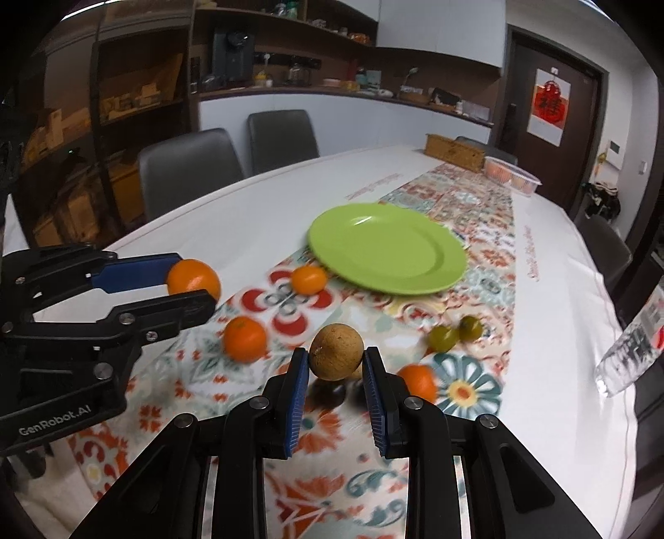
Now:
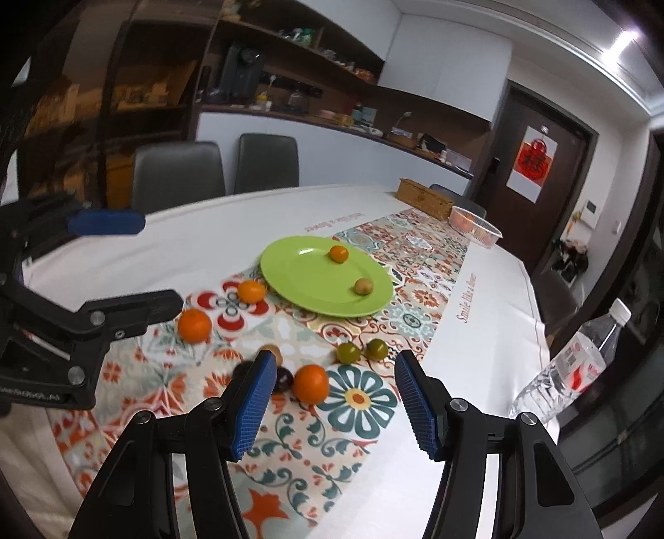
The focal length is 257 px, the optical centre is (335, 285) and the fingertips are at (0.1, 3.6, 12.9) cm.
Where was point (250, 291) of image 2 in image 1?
[308, 279]
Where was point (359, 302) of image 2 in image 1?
[435, 272]
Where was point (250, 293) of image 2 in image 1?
[308, 282]
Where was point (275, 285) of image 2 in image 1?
[336, 266]
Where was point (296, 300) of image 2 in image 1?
[366, 281]
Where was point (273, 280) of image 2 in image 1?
[332, 260]
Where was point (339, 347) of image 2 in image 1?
[430, 332]
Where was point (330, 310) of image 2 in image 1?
[407, 287]
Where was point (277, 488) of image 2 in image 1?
[390, 526]
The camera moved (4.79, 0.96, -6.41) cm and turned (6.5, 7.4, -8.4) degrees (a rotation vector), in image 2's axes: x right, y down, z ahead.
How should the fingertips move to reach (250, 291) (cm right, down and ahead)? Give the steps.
Same point in image 1: (308, 279)
Lens distortion: too large to triangulate
Estimated depth ≈ 31.9 cm
Right of the camera ≈ -11.1 cm
Down from the camera ≈ 0.8 cm
From the fingertips = (right, down, depth) - fingertips = (-11.1, 0.8, 31.9) - (0.1, 3.6, 12.9) = (-11.2, -2.8, 19.0) cm
Between the fingers? no
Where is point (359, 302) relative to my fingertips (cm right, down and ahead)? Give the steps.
Same point in image 1: (435, 272)
Lens distortion: too large to triangulate
Estimated depth ≈ 37.9 cm
Right of the camera = (x - centre x) * depth / focal length = (359 - 335) * 37.9 / 257 = 3.5 cm
Down from the camera = (y - centre y) * depth / focal length = (302 - 285) * 37.9 / 257 = 2.5 cm
From the fingertips = (right, down, depth) - fingertips = (3.5, 2.5, 37.9) - (0.1, 3.6, 12.9) = (3.4, -1.1, 25.0) cm
Between the fingers? no
